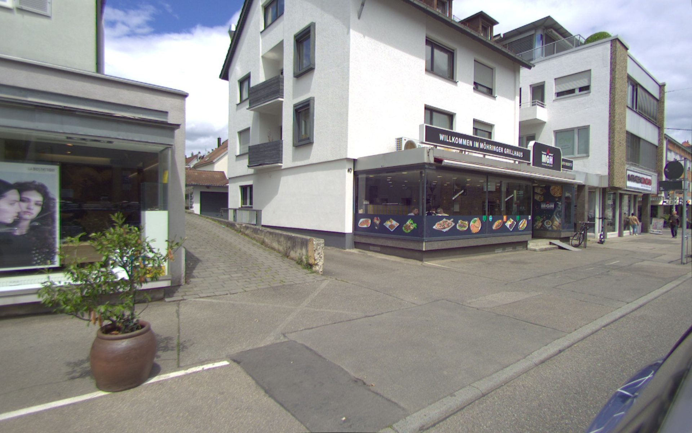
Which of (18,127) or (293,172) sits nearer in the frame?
(18,127)

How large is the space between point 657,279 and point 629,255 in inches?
210

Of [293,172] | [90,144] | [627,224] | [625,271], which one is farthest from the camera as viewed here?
[627,224]

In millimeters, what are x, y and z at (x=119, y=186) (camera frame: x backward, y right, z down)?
(-10290, -6396, -732)

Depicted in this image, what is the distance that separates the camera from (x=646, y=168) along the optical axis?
75.3 ft

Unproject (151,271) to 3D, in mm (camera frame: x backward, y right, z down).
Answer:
(-5118, -2718, 810)

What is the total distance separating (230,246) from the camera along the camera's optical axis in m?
8.74

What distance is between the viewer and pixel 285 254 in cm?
828

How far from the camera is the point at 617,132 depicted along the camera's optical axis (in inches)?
776

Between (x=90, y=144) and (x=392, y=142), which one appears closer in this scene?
(x=90, y=144)

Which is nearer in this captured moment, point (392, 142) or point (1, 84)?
point (1, 84)

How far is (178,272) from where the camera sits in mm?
5909

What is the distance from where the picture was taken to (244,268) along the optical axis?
7.11 meters

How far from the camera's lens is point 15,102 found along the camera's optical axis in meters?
4.11

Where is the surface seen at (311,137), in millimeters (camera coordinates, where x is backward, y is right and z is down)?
(-13342, -1112, -2678)

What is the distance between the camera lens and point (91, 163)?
9814mm

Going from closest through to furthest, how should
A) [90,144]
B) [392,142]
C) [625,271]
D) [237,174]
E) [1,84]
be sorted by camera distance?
1. [1,84]
2. [90,144]
3. [625,271]
4. [392,142]
5. [237,174]

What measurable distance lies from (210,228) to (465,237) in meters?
7.76

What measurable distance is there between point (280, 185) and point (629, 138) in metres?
21.7

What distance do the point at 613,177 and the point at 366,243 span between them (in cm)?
1655

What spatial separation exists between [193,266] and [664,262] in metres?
13.5

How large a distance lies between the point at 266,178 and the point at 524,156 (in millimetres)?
10874

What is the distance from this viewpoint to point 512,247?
42.9 feet
